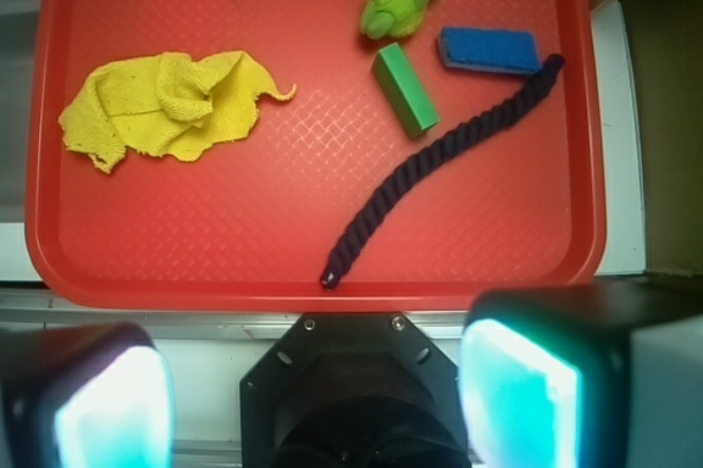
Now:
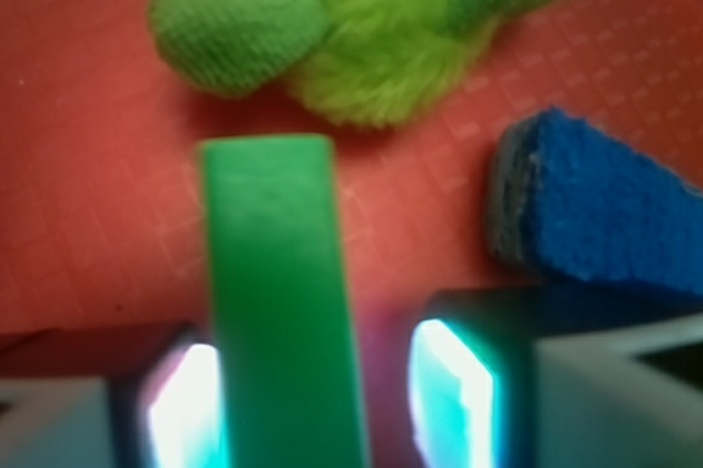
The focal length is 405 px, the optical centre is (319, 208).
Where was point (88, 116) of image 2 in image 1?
[341, 55]
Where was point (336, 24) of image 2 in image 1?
[396, 19]
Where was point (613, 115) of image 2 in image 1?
[474, 6]
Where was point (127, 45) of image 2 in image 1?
[342, 36]
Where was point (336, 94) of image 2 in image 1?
[398, 30]
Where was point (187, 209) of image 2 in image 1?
[371, 68]
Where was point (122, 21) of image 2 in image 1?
[338, 31]
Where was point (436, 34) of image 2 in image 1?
[413, 12]
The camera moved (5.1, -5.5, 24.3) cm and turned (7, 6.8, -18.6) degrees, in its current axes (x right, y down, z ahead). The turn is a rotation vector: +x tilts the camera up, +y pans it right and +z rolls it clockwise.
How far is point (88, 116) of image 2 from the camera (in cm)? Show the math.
In image 1: (341, 55)
Lens distortion: too large to triangulate
Depth ≈ 6.8 cm
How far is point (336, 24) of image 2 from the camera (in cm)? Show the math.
In image 1: (396, 19)
Lens distortion: small
With the camera's turn undone = (396, 19) rotated by (-7, -6.8, 18.6) degrees = (390, 103)
Parallax in y = 103 - 24 = 79 px
Pixels from centre = 103 - 208 = -105 px
Depth = (focal length · move down - pixels from centre · move ahead) / parallax = (405 · (-5.5) - (-105) · 24.3) / 79 = (-2227.5 - (-2551.5)) / 79 = 324 / 79 = 4.1 cm
